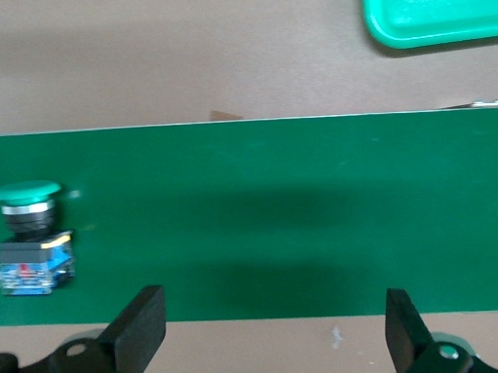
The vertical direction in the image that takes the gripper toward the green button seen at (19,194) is up.
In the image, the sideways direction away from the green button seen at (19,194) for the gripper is right.
